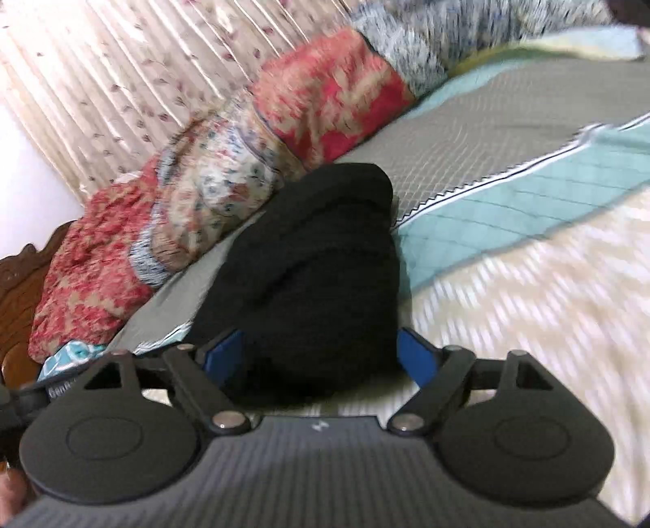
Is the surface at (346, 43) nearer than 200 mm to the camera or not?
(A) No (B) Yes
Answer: (A)
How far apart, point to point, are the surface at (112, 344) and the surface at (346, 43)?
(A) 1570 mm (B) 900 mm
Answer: (B)
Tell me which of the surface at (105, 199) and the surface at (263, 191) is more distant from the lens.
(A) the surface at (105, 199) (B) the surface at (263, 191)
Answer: (A)
